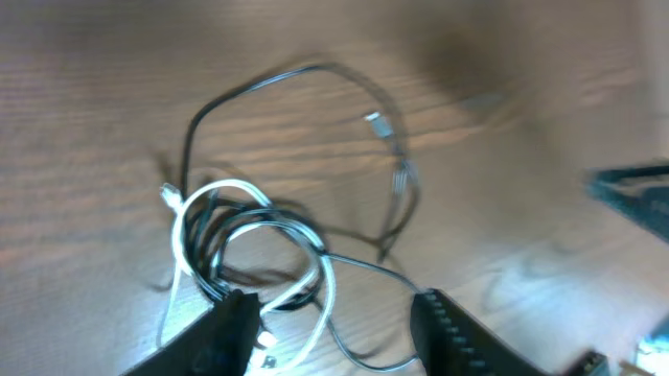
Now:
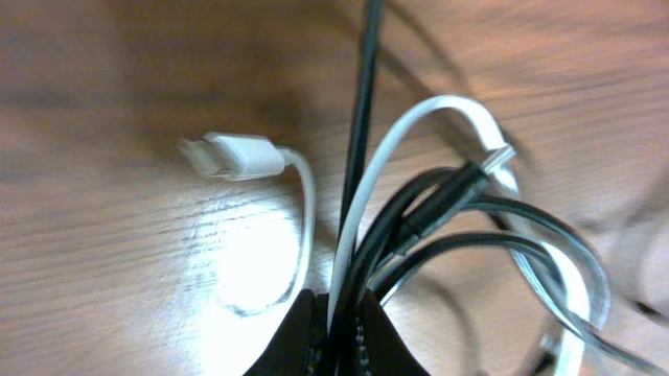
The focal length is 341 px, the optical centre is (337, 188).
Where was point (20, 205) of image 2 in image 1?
[115, 255]
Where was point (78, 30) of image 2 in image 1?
[145, 187]
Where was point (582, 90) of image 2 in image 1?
[341, 181]
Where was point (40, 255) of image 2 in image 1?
[120, 277]
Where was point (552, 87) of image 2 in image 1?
[328, 182]
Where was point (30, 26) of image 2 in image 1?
[129, 188]
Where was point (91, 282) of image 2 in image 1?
[139, 289]
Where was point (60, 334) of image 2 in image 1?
[123, 319]
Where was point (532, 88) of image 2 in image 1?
[319, 184]
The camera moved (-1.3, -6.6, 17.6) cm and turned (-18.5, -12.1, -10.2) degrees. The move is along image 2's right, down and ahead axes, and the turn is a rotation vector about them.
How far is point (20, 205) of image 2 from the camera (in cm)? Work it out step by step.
In image 1: (115, 255)
Lens distortion: small
Corrected for the turn = (115, 255) rotated by (18.5, 12.1, 10.2) degrees = (207, 112)
Disparity in x = 207 − 20 = 187 px
Pixels from centre = 207 − 337 = -130 px
Depth = (focal length × move right − pixels from centre × move ahead) ÷ disparity = (341 × (-1.3) − (-130) × 17.6) ÷ 187 = (-443.3 − (-2288)) ÷ 187 = 1844.7 ÷ 187 = 9.9 cm
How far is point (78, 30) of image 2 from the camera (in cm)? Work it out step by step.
In image 1: (145, 187)
Lens distortion: small
Corrected for the turn = (145, 187) rotated by (18.5, 12.1, 10.2) degrees = (234, 50)
Disparity in x = 234 − 78 = 156 px
Pixels from centre = 234 − 337 = -103 px
Depth = (focal length × move right − pixels from centre × move ahead) ÷ disparity = (341 × (-1.3) − (-103) × 17.6) ÷ 156 = (-443.3 − (-1812.8)) ÷ 156 = 1369.5 ÷ 156 = 8.8 cm
